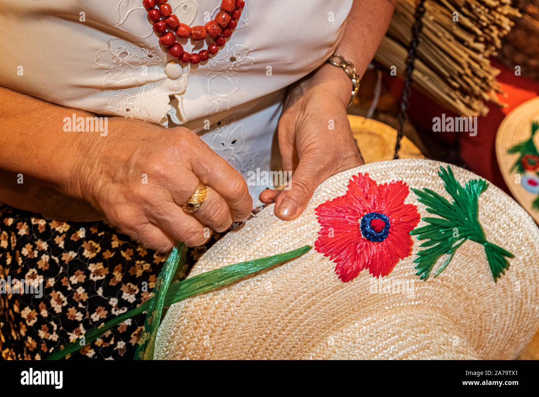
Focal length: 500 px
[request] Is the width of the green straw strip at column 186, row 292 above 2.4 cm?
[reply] no
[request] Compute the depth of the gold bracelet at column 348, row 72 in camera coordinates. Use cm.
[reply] Estimated at 44.4 cm.
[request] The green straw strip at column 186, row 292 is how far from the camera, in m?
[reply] I'd estimate 0.322 m.
